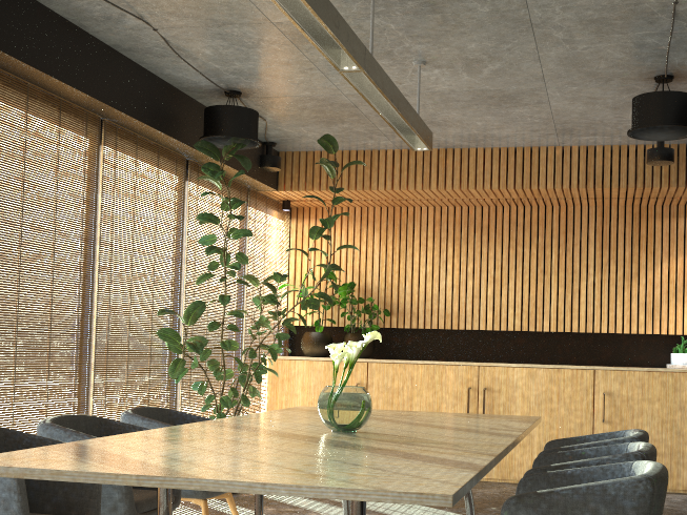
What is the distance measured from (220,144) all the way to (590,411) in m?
4.72

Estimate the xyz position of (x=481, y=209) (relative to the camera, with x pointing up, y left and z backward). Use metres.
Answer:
(0.55, -1.59, -10.72)

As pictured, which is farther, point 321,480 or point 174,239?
point 174,239

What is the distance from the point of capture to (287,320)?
9089 millimetres

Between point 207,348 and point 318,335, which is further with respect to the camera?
point 318,335

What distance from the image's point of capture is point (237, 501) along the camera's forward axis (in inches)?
321

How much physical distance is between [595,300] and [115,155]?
5.53 metres

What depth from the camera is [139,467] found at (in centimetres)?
331

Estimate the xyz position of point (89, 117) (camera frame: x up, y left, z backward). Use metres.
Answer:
(1.03, 1.87, -7.09)

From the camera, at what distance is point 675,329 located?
10.2 meters

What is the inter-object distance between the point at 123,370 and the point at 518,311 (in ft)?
15.7

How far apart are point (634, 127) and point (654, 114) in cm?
17

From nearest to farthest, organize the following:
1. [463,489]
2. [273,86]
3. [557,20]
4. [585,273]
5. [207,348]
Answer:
[463,489] < [557,20] < [273,86] < [207,348] < [585,273]

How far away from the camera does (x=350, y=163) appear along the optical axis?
8466 mm

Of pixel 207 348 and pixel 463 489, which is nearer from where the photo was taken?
pixel 463 489

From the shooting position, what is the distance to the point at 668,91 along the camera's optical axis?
6779 millimetres

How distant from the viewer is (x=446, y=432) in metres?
5.05

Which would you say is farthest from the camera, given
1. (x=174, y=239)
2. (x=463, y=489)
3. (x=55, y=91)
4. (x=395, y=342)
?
(x=395, y=342)

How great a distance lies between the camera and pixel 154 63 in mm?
7272

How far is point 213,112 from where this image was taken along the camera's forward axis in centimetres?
777

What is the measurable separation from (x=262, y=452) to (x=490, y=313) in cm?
700

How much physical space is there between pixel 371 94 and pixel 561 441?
2457 millimetres

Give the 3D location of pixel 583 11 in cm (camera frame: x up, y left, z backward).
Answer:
(152, -148, -577)
